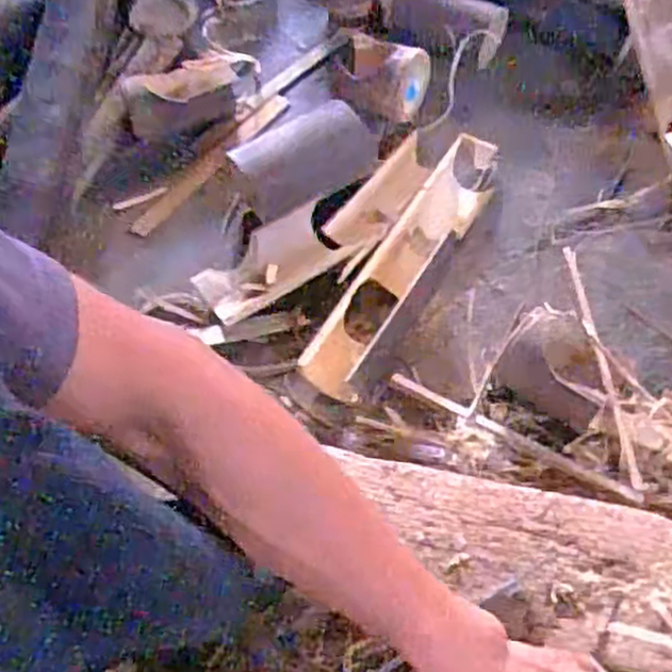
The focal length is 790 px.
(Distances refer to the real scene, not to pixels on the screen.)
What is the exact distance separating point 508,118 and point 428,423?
0.369 meters

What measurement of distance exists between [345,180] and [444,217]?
0.107m

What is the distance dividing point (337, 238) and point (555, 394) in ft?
0.846

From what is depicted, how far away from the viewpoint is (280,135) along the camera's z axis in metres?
0.807

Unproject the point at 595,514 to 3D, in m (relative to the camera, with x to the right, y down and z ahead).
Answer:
(0.204, 0.140, 0.601)

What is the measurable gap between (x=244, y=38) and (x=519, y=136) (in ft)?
1.256

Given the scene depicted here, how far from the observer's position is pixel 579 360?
2.217 ft

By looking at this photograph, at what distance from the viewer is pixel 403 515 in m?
0.616

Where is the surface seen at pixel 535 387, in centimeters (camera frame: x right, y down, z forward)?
(17.9, 4.5, 69.0)

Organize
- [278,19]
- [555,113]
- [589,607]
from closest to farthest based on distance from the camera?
[589,607]
[555,113]
[278,19]

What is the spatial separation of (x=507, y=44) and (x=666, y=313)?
0.351m

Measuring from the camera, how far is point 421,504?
0.619 metres

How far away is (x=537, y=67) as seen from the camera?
854 millimetres

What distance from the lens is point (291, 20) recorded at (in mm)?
973

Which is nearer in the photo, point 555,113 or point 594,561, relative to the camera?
point 594,561

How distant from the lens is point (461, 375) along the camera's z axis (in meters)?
0.718

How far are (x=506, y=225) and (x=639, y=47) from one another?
24.9 cm

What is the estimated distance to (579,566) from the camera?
23.07 inches

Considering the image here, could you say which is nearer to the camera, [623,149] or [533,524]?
[533,524]

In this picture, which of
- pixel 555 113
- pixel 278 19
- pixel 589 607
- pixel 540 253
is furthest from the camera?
pixel 278 19

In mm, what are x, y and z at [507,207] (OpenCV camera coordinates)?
(180, -134, 807)

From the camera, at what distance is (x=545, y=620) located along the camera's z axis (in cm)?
56.7

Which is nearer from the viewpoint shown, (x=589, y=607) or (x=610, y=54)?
(x=589, y=607)
